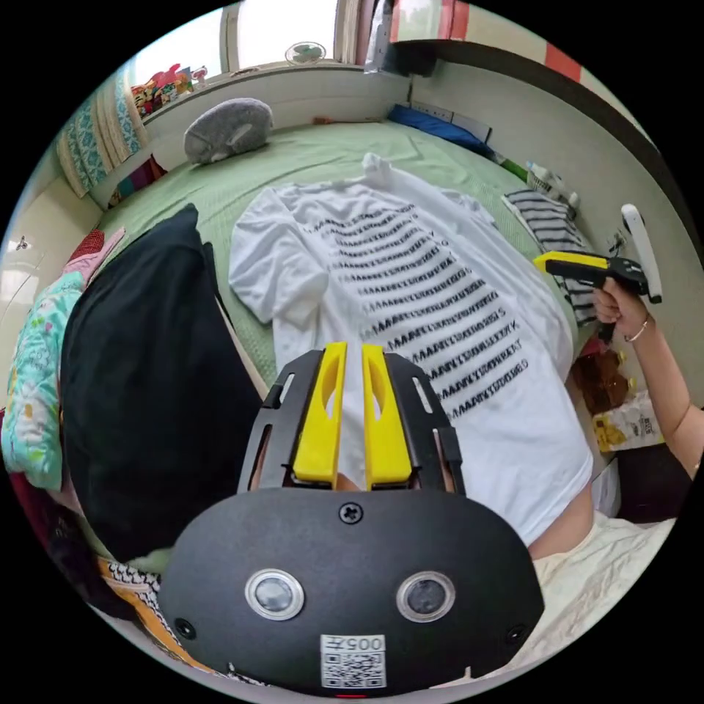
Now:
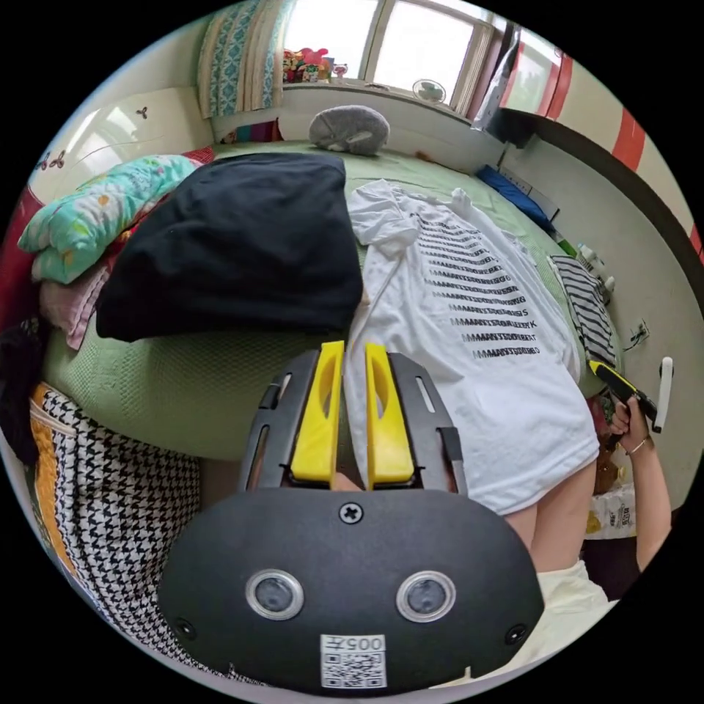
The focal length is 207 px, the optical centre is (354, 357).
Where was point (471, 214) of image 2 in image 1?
[394, 183]
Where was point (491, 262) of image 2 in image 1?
[440, 251]
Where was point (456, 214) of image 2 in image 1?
[376, 190]
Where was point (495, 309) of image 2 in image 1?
[461, 331]
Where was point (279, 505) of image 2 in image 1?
on the gripper
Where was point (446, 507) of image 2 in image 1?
on the gripper
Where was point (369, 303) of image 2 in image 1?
hidden
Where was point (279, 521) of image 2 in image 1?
on the gripper
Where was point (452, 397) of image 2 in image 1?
hidden
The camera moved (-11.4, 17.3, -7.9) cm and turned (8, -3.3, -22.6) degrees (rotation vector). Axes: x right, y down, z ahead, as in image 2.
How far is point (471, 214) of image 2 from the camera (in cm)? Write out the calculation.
Same point in image 1: (394, 183)
Lens distortion: too large to triangulate
Depth by eye ≈ 53.0 cm
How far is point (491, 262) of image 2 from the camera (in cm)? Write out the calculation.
Same point in image 1: (440, 251)
Lens distortion: too large to triangulate
Depth by eye ≈ 43.0 cm
